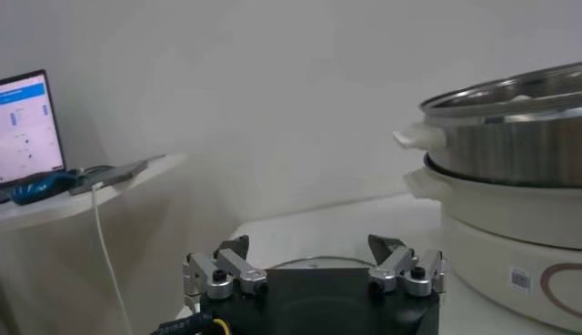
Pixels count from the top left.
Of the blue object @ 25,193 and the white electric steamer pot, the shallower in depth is the white electric steamer pot.
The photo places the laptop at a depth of 67.2 cm.
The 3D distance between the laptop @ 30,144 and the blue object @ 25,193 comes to 33.8 cm.
